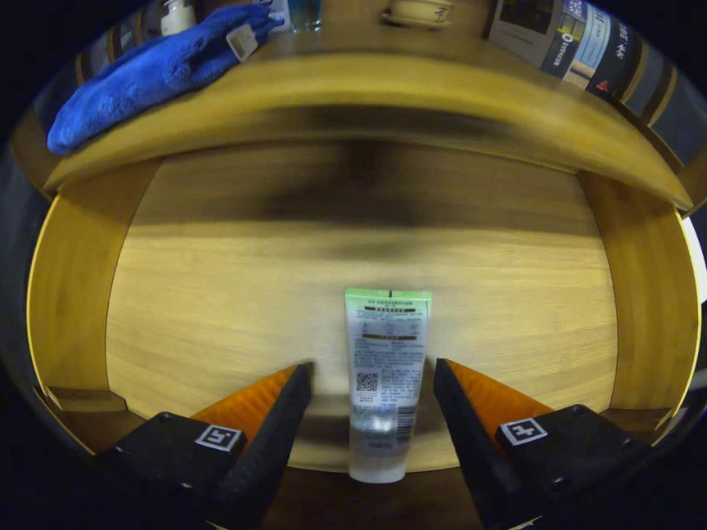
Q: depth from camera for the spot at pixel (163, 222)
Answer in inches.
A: 8.2 inches
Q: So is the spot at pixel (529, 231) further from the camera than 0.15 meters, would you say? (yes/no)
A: Yes
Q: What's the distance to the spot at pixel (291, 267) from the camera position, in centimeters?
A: 19.0 centimeters
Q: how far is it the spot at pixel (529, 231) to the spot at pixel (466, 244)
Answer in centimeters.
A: 6.7 centimeters
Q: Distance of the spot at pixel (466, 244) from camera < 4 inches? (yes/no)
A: No
